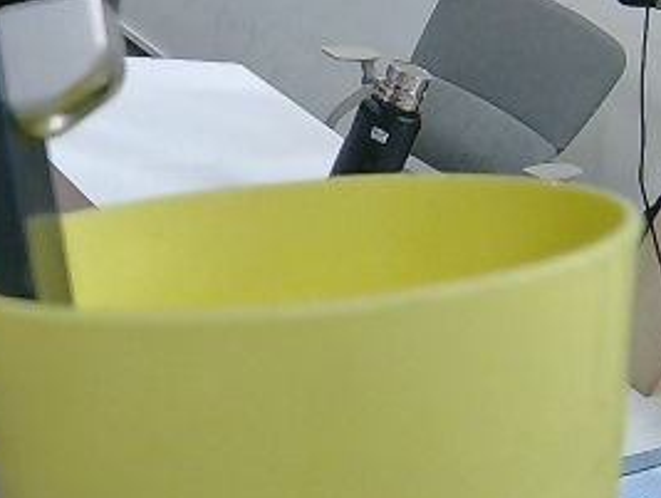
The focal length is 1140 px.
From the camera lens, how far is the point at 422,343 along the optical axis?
0.418ft

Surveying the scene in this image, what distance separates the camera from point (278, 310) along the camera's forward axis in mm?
124

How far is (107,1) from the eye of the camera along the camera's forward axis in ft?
0.54

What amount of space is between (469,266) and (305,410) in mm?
91

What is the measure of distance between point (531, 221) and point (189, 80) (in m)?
1.47

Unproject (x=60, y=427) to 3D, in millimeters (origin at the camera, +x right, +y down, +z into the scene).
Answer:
(-33, 22, 137)

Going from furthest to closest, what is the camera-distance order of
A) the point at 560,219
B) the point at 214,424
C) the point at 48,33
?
the point at 560,219, the point at 48,33, the point at 214,424

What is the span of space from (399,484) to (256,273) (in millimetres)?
94

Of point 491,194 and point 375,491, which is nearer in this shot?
point 375,491

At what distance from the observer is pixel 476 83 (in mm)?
2612

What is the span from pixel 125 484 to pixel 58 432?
0.01 m

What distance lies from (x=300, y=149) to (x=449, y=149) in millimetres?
1068

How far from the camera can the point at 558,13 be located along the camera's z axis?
99.89 inches

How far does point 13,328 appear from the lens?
13.9cm

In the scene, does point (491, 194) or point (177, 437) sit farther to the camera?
point (491, 194)

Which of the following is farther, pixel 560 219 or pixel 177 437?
pixel 560 219

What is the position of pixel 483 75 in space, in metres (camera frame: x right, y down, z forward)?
(0.335, -0.384, 2.603)

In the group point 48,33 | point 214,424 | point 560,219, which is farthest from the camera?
point 560,219

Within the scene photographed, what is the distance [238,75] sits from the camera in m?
1.73

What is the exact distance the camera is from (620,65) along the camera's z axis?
2.47m

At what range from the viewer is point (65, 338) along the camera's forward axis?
13.2 centimetres

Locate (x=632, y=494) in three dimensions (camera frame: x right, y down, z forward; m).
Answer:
(0.259, 0.213, 1.046)
